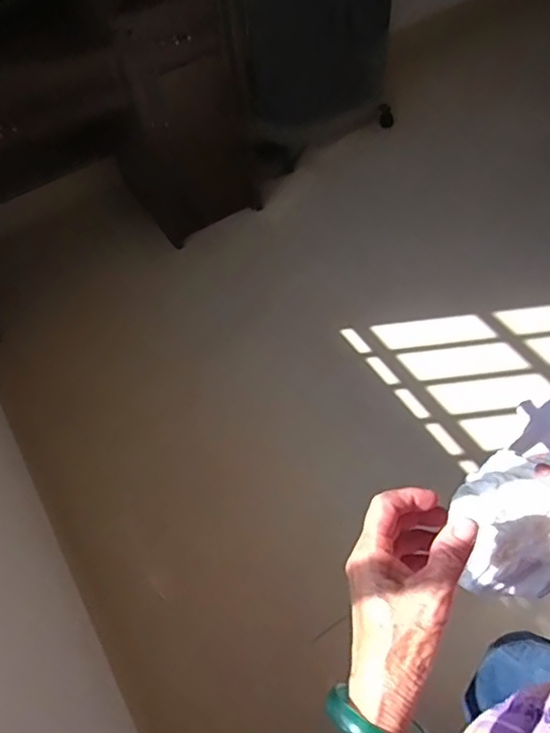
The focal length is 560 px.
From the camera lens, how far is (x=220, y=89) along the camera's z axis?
4.782 ft

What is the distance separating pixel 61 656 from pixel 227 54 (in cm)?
139.3

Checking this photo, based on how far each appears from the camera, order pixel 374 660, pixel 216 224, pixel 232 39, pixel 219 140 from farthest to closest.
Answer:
pixel 216 224 → pixel 219 140 → pixel 232 39 → pixel 374 660

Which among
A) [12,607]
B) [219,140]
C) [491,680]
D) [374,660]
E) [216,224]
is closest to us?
[374,660]

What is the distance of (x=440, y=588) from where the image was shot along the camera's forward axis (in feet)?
1.06

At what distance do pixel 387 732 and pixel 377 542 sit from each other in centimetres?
10.1

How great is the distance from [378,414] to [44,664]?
89.4 centimetres

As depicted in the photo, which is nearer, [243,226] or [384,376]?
[384,376]

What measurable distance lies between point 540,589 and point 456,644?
1035 mm

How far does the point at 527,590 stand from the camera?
0.49 metres

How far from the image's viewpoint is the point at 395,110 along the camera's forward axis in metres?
2.06

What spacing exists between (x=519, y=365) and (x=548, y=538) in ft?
3.54

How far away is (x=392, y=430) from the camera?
1.39 m

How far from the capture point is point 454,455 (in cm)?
134.6

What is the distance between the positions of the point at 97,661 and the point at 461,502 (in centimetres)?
87.6

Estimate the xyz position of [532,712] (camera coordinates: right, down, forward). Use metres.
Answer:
(0.181, 0.243, 0.391)

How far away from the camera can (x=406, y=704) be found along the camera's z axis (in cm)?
31.0

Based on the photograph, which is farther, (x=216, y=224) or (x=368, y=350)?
(x=216, y=224)

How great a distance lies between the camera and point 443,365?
1472 mm

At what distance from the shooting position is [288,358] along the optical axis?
1.49 meters

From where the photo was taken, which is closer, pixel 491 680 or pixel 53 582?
pixel 491 680

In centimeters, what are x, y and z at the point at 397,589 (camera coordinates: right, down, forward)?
(7.4, 13.3, 33.4)

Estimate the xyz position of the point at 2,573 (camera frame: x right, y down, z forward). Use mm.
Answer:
(-538, 408, 1112)
